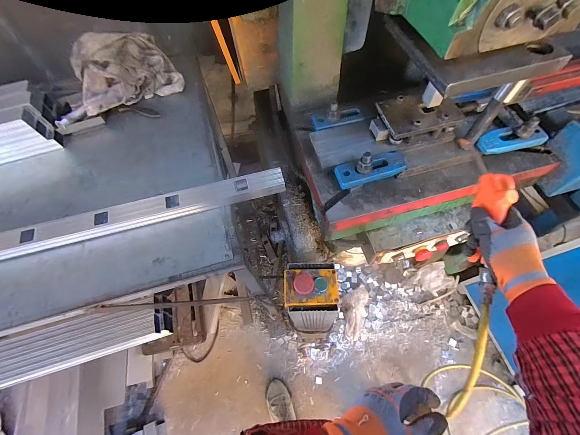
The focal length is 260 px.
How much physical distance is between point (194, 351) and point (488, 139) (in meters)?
1.308

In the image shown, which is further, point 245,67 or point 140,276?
point 245,67

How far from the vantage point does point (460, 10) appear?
1.030 feet

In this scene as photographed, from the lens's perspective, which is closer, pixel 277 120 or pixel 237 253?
pixel 237 253

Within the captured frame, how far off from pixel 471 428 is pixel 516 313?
1.092m

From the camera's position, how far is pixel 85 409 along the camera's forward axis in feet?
2.670

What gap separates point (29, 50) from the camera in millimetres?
1182

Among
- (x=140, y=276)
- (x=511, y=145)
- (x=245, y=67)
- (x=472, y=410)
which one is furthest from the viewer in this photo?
(x=472, y=410)

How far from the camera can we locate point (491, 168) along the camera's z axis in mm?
554

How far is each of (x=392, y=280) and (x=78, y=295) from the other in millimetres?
1192

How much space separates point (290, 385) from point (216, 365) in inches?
13.32

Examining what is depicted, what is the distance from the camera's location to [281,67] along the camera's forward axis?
2.259ft

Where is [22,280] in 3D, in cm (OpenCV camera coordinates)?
(-50.7, 11.9, 49.7)

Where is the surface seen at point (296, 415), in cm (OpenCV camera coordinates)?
(2.5, 80.0, 106.2)

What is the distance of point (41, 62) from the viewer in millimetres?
1225

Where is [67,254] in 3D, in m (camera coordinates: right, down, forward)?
(-0.429, 0.070, 0.505)

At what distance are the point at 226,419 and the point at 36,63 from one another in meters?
1.799

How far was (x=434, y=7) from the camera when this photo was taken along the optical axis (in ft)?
1.126

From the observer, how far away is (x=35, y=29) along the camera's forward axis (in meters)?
1.135

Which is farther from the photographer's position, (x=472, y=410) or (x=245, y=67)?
(x=472, y=410)

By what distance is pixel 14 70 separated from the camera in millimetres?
1142

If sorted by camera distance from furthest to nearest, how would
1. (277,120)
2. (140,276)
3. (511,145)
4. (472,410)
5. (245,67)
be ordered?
(472,410)
(277,120)
(245,67)
(511,145)
(140,276)

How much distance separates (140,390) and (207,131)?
1178 mm
